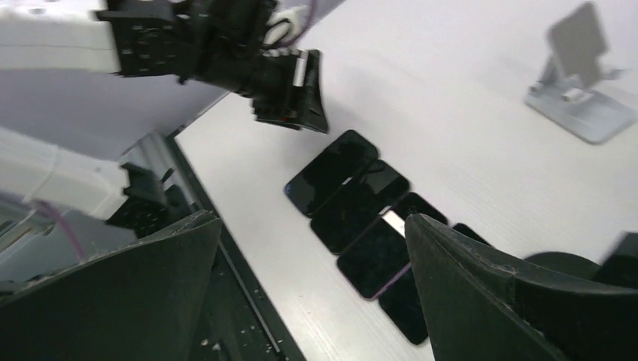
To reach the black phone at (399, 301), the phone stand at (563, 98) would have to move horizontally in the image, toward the left.
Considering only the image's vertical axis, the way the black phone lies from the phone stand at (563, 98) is down.
